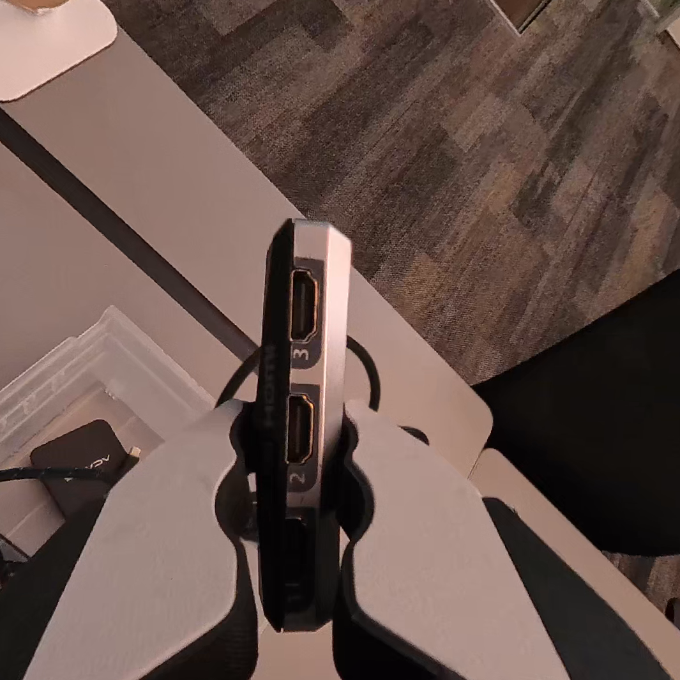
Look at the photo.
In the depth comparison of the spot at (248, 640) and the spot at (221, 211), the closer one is the spot at (248, 640).
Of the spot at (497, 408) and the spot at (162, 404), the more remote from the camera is the spot at (497, 408).
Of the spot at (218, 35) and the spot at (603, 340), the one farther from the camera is the spot at (218, 35).
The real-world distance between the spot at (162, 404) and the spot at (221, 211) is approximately 8.9 inches.
